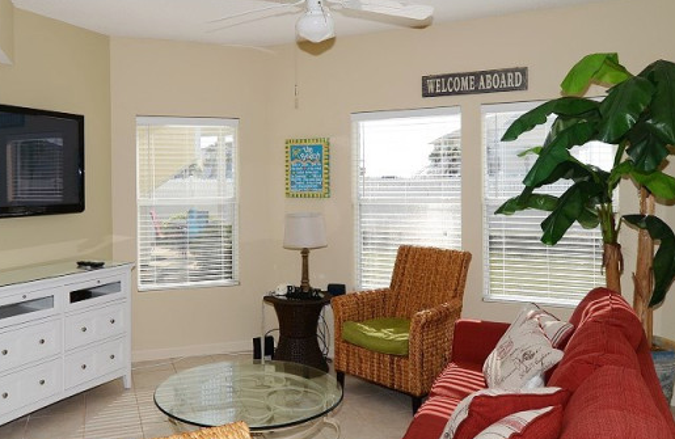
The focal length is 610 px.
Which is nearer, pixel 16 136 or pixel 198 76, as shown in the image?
pixel 16 136

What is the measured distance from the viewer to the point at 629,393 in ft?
5.50

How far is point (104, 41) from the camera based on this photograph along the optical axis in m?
4.77

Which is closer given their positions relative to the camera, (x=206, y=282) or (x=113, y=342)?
(x=113, y=342)

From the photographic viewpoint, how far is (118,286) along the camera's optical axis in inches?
172

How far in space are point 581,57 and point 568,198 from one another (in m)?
1.27

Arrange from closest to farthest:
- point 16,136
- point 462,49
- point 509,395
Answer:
point 509,395, point 16,136, point 462,49

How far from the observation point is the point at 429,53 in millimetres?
4896

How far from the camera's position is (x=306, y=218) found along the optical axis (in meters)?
4.79

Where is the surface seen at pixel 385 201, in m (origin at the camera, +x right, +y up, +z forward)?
(0.40, 0.16, 5.18)

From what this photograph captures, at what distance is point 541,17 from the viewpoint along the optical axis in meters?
4.56

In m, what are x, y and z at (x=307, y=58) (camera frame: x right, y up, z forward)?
(-0.27, 1.43, 5.31)

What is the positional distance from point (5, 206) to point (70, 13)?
1.46m

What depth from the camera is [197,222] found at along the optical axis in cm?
525

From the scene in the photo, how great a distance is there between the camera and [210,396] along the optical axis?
3.13 m

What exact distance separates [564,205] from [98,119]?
3.49 metres

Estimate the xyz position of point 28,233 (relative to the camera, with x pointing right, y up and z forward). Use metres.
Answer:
(-2.20, -0.11, 4.15)

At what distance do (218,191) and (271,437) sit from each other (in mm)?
2583

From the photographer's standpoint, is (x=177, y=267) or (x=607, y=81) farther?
(x=177, y=267)

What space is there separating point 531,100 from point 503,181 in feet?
2.09

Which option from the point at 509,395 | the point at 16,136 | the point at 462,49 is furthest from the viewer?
the point at 462,49

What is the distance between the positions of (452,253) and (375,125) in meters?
1.35

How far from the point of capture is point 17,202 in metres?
3.95
